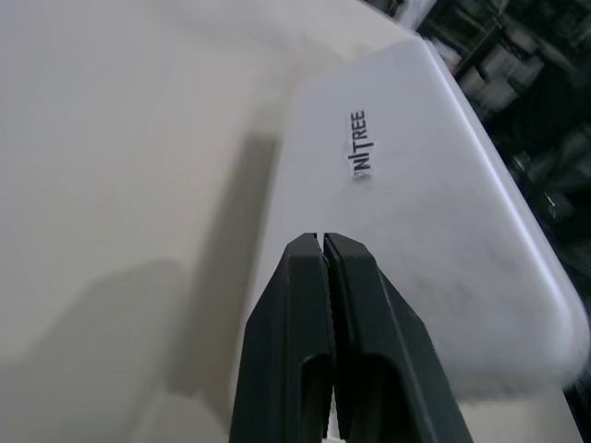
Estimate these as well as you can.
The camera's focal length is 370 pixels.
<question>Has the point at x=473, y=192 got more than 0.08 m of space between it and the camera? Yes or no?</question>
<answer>yes</answer>
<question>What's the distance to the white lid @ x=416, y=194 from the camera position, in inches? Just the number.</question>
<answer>4.6</answer>
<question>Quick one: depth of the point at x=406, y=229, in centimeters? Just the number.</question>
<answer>10.8</answer>
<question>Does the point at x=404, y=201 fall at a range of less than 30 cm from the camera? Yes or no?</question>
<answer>yes</answer>
